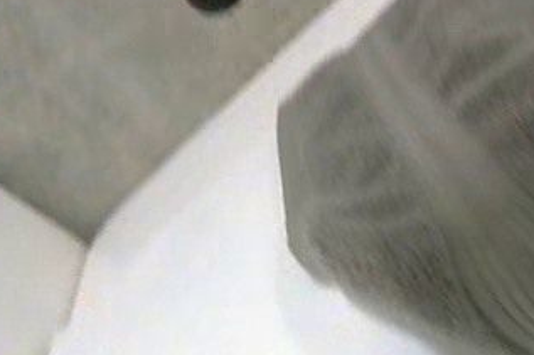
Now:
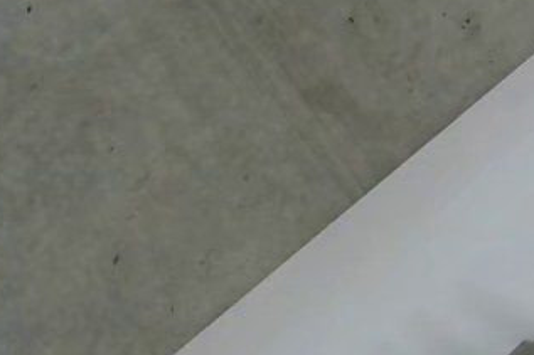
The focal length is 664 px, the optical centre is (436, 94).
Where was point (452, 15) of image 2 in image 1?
out of view
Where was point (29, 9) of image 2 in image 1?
out of view
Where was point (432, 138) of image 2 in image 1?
out of view
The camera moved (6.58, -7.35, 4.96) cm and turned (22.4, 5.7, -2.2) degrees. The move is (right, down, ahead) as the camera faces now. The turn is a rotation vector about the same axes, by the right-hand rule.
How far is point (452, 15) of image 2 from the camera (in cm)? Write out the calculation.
Match in image 1: out of view, so can't triangulate
Estimated depth ≈ 73.2 cm
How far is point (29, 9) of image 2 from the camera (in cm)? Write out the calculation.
Match in image 1: out of view, so can't triangulate
Estimated depth ≈ 56.2 cm
